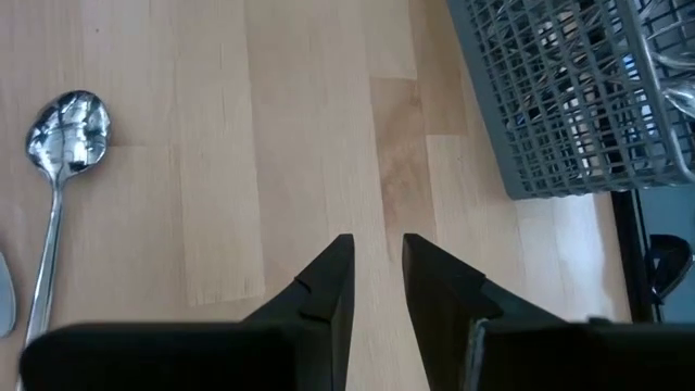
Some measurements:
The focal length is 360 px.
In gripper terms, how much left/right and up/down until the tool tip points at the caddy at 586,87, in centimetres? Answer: Right 15.8 cm, up 4.0 cm
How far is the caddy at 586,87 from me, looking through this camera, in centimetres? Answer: About 24.8 cm
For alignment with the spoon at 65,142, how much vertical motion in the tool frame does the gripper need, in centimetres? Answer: Up 1.5 cm
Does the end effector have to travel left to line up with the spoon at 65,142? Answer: Yes
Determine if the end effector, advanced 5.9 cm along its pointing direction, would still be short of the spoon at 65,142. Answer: Yes
